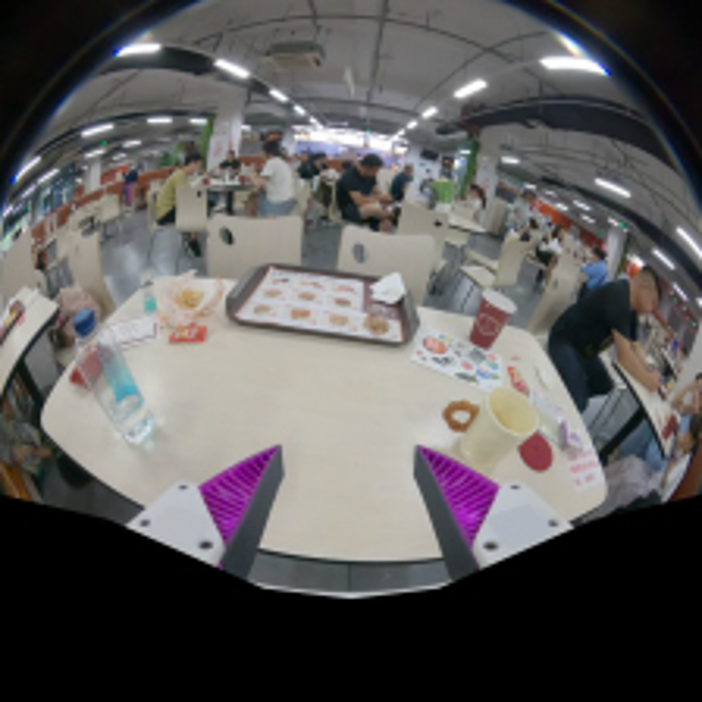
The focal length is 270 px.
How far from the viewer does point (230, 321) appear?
537 millimetres

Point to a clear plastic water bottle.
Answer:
(123,393)

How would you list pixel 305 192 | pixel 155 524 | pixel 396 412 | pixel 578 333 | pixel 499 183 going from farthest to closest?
pixel 499 183, pixel 305 192, pixel 578 333, pixel 396 412, pixel 155 524

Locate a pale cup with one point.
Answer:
(506, 424)

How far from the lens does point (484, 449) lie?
33.2cm

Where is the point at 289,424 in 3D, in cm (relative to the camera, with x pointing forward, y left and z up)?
(37.7, 9.0, -10.8)

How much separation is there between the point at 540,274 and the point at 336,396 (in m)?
4.728

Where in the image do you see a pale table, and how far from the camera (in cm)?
(314, 408), 40.6 cm

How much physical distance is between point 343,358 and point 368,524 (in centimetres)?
29.8

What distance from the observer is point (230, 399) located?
389 millimetres

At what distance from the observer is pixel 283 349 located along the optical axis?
499 mm

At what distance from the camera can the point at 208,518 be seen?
0.226ft

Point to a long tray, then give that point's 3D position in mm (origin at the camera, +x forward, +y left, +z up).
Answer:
(321,305), at (619, 72, 100)

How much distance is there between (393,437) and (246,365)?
27.3 cm

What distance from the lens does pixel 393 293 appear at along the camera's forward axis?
67.9 centimetres

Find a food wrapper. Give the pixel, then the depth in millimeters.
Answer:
(189, 305), 493 millimeters

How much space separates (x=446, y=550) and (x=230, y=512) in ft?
0.267

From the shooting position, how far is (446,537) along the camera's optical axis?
8.0 centimetres

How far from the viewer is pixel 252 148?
17.294ft

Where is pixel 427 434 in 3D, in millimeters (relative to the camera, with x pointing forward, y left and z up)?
(401, -117, -131)

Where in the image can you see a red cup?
(490, 321)

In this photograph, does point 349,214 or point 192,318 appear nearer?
point 192,318

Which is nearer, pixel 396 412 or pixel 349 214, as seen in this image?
pixel 396 412
